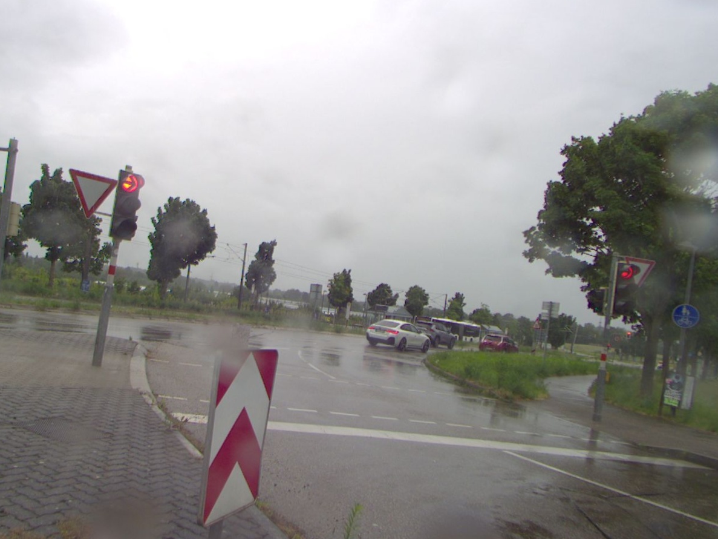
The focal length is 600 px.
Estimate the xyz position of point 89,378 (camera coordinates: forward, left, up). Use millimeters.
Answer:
(8535, 4078, -1588)

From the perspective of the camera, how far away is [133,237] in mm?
9845

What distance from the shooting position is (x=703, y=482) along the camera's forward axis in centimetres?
895

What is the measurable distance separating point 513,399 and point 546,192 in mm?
7724

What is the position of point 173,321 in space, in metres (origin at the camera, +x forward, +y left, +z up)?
(24.87, 8.02, -2.16)

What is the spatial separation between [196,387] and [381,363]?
2075 cm

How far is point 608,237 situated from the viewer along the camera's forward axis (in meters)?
18.6

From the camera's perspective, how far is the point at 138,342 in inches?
574

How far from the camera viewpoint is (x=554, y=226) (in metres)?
20.3

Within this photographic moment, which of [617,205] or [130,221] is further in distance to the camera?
[617,205]

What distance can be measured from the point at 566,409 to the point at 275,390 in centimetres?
845

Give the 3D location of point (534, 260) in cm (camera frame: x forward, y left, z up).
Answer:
(2193, -599, 27)

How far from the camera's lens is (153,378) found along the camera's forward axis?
9924 millimetres

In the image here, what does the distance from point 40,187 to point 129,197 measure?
117ft

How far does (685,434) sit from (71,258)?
5664 cm

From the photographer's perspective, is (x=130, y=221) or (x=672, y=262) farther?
(x=672, y=262)

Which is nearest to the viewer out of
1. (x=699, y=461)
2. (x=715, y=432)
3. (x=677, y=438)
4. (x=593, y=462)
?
(x=593, y=462)

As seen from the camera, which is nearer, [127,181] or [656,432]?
[127,181]

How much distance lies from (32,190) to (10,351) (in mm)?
34819

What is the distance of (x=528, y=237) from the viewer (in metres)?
22.2

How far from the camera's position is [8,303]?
19.0m

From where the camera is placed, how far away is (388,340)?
29885mm

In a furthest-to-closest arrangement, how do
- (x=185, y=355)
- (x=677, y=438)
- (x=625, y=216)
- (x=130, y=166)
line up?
(x=625, y=216) > (x=185, y=355) > (x=677, y=438) > (x=130, y=166)
